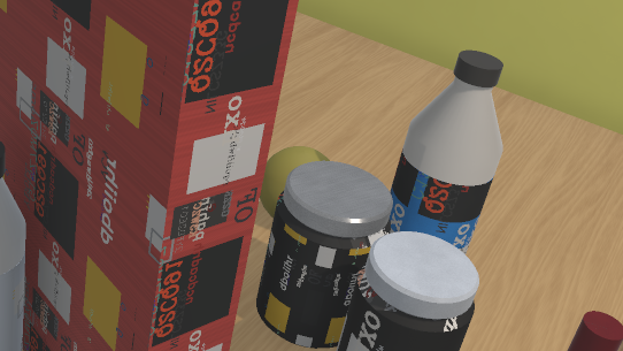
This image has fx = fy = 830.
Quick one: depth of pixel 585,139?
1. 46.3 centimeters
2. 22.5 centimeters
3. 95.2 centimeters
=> 3
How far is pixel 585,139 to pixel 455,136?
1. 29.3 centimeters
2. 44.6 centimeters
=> 2
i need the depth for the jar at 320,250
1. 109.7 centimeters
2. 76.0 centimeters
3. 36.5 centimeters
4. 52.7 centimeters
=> 4
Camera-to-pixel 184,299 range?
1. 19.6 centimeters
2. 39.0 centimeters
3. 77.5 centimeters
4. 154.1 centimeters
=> 2
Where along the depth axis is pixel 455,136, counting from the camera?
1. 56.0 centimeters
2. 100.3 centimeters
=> 1
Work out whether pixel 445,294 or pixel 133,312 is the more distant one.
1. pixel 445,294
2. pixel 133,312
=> 1
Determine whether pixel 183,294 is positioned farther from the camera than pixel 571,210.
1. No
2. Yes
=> 1
